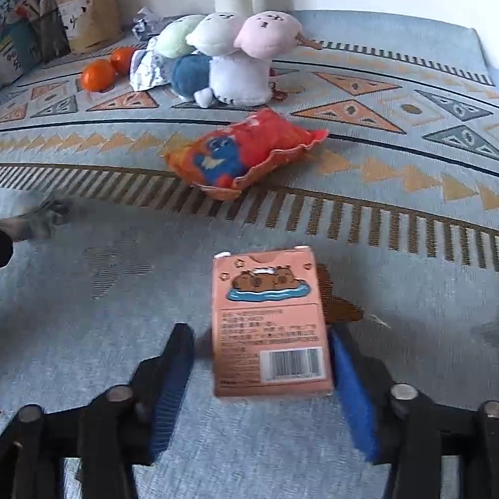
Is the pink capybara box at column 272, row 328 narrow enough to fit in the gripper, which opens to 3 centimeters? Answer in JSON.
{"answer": false}

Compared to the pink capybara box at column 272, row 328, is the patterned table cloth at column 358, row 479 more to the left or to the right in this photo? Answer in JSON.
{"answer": "right"}

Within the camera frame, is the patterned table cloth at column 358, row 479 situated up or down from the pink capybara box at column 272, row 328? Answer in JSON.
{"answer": "down"}

